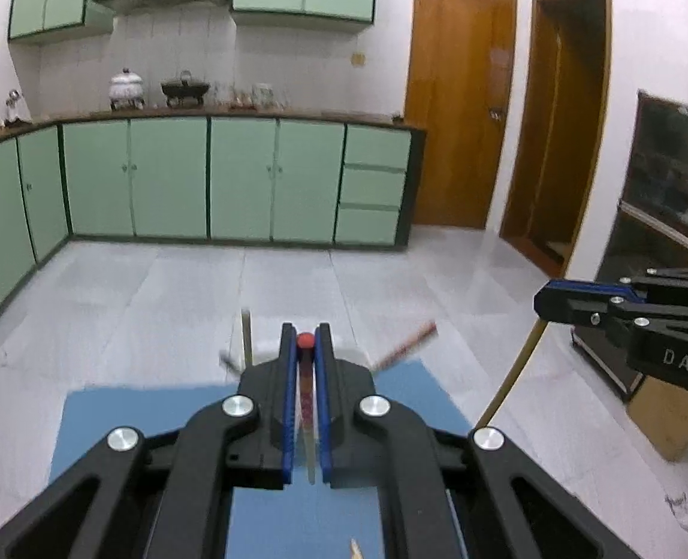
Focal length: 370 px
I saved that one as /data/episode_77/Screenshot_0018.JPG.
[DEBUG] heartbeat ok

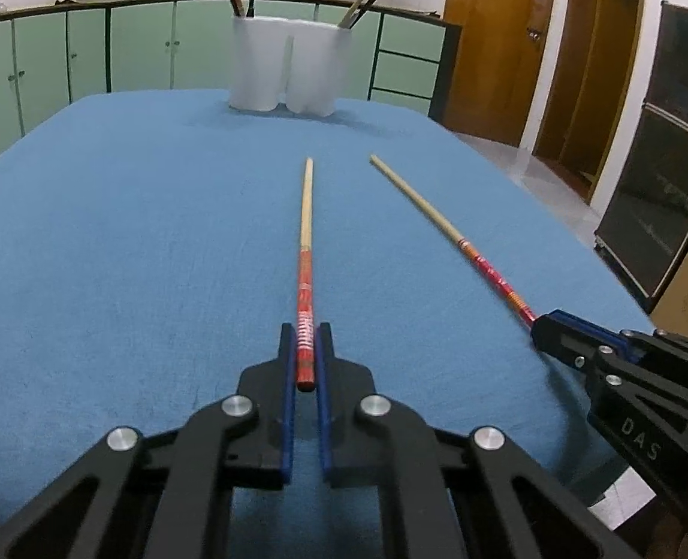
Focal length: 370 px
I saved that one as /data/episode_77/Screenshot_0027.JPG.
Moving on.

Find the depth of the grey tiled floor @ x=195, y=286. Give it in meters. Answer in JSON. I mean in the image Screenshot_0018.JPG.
{"result_m": 1.66}
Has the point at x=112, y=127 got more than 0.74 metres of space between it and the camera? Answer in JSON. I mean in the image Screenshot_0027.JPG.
{"result": false}
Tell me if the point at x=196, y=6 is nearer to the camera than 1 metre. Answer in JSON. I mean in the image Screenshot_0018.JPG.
{"result": false}
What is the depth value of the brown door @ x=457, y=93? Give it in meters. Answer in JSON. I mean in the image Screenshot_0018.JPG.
{"result_m": 2.37}
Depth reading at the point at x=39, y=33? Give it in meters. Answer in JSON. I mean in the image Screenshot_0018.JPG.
{"result_m": 1.25}
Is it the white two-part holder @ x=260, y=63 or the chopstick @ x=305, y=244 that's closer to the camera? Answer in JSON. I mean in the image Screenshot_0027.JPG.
{"result": "chopstick"}
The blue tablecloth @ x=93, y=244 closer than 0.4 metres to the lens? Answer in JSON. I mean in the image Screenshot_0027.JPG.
{"result": true}
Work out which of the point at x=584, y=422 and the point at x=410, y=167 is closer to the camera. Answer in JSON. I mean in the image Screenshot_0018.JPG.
{"result": "point at x=584, y=422"}
